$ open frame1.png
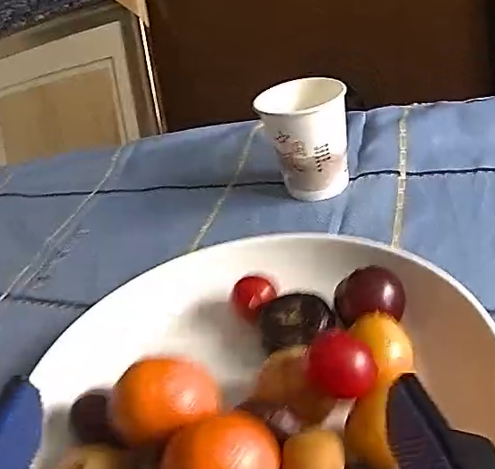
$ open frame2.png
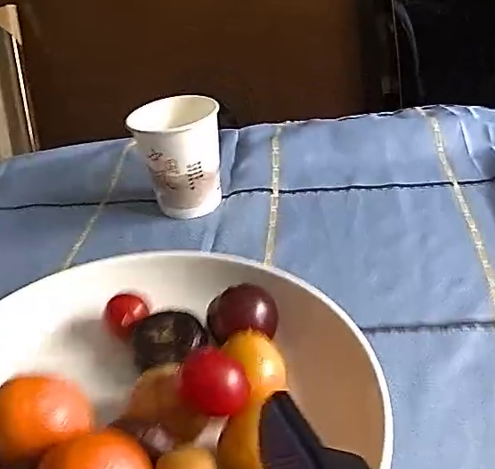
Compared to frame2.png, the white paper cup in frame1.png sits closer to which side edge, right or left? Right.
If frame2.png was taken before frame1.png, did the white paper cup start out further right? No.
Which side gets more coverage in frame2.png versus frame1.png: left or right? Right.
